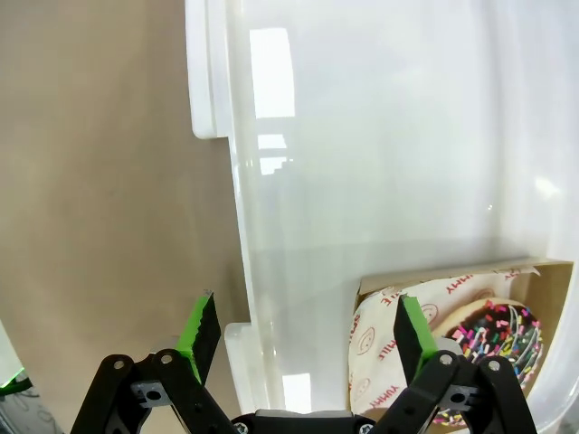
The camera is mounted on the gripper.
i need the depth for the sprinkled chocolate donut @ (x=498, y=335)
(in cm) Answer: 15.2 cm.
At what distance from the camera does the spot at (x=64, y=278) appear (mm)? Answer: 194 mm.
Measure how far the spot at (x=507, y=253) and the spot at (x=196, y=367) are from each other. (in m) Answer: 0.188 m.
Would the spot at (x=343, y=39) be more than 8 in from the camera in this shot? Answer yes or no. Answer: No.
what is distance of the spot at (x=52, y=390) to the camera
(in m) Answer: 0.231 m.
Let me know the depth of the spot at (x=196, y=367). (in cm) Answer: 10.2 cm.
